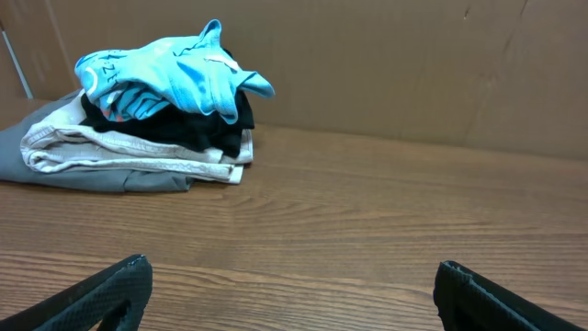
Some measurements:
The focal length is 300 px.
Q1. Gripper-to-blue cloth seen at x=180, y=72 alignment offset, please. Report lengths in centimetres. Just the number. Count right and up as positive.
A1. (-14.5, 1.4)

Q2. tcp to the blue cloth seen at x=180, y=72 along the approach axis, how far
Report lengths in centimetres. Just the number.
A2. 31.7

